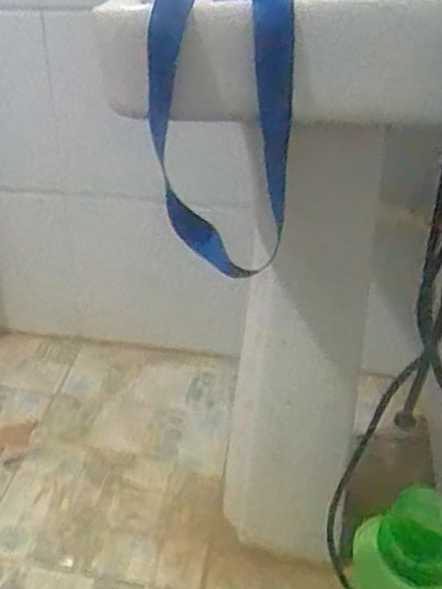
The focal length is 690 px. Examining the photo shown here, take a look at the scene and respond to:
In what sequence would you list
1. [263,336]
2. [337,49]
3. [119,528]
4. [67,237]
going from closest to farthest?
[337,49]
[263,336]
[119,528]
[67,237]

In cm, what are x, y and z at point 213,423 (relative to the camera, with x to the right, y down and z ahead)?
(-1.3, 20.2, 111.7)

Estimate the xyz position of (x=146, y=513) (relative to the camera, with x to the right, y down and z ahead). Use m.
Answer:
(-0.101, 0.290, 0.952)

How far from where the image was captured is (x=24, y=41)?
98.6 centimetres

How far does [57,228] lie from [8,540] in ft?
1.592

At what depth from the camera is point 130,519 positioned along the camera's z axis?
3.119 feet

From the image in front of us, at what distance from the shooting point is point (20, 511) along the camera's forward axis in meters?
0.977

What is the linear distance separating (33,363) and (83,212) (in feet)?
0.974

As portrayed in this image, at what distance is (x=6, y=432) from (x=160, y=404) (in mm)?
250

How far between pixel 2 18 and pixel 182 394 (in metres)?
0.665

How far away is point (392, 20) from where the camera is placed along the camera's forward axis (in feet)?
1.262

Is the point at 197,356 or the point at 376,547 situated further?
the point at 197,356

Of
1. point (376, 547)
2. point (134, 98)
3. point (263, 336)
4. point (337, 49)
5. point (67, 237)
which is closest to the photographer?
point (337, 49)

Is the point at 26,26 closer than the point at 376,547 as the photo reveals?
No

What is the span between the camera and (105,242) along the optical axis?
1139 mm

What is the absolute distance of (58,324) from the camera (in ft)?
4.122

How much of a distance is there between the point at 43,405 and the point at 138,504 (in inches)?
10.71

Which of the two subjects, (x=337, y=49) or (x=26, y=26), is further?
(x=26, y=26)

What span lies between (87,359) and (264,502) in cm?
46.2

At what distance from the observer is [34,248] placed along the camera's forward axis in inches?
46.75

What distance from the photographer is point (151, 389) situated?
118.9 centimetres

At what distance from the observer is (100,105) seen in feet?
3.269

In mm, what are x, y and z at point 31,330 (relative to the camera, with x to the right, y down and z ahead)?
(-353, 67, 1270)
